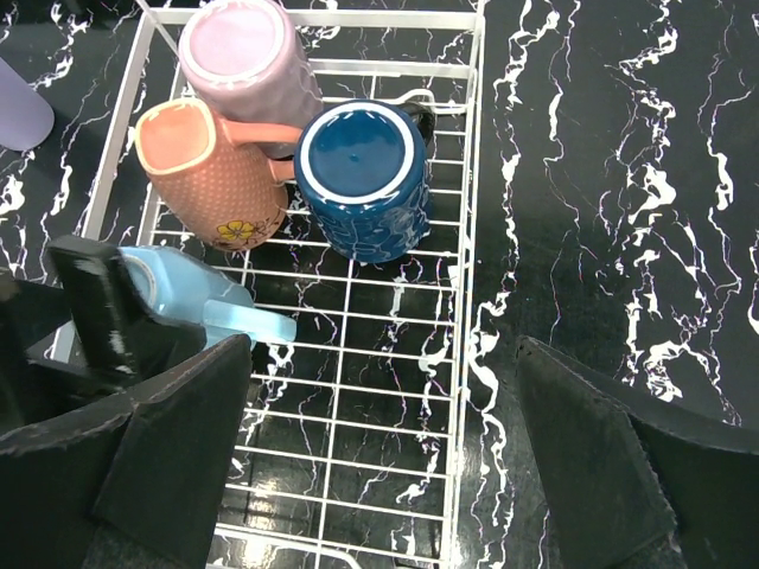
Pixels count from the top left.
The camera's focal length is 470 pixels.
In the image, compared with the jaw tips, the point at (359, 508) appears lower.
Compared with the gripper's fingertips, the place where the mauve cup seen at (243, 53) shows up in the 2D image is higher.
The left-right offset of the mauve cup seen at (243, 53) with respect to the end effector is 0.092 m left.
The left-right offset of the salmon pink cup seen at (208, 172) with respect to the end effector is 0.104 m left.
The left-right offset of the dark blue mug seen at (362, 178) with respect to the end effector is 0.011 m left.
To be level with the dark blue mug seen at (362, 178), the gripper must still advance 0.151 m.
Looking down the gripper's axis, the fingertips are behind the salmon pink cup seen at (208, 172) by 0.154 m.
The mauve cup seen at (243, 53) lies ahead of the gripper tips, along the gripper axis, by 0.240 m.
